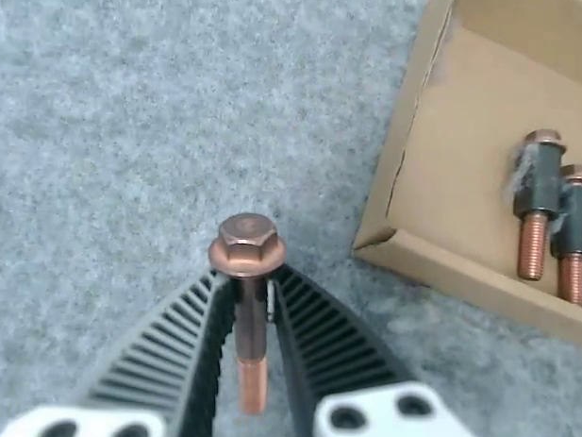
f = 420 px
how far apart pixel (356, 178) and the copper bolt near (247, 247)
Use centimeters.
10.2 cm
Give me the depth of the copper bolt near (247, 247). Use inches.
4.4 in
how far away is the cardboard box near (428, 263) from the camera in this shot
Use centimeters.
15.9 cm
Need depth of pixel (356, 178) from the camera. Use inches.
7.9 in
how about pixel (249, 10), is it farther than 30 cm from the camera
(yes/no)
no
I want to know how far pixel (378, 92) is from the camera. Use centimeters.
21.8 cm
